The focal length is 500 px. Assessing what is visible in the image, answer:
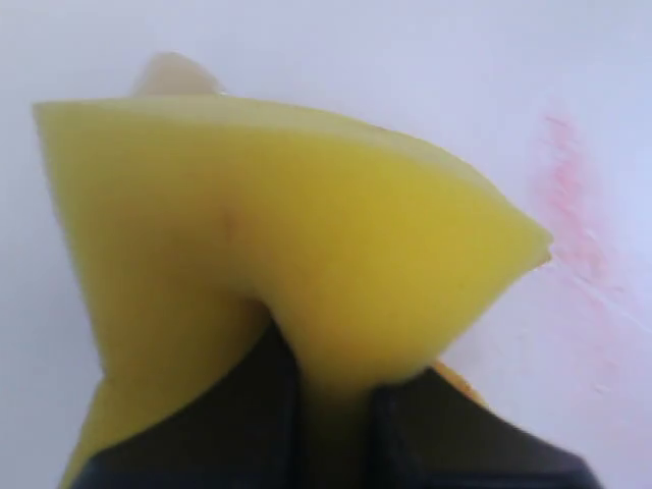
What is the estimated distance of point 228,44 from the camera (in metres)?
0.200

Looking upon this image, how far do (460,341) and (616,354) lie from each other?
0.169 feet

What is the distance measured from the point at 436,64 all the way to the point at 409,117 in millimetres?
21

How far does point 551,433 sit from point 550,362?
0.026m

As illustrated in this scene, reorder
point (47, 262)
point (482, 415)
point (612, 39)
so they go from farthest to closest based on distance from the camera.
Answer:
point (47, 262) → point (612, 39) → point (482, 415)

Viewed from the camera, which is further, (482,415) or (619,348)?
(619,348)

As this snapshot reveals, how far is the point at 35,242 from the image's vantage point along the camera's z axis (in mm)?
227

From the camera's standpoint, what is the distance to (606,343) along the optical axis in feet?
0.575

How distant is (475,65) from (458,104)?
1.4 centimetres

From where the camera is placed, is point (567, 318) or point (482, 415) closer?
point (482, 415)

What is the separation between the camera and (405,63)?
0.185 meters

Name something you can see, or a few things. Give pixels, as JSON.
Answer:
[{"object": "sponge", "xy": [286, 225]}]

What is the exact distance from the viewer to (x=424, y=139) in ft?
0.608

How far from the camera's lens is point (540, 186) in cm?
17.8

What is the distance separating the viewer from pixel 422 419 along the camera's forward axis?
0.074m

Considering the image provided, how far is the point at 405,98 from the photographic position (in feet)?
0.610

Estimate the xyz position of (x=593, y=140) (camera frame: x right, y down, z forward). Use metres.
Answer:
(0.092, -0.029, 0.173)

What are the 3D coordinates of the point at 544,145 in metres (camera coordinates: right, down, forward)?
(0.077, -0.028, 0.176)
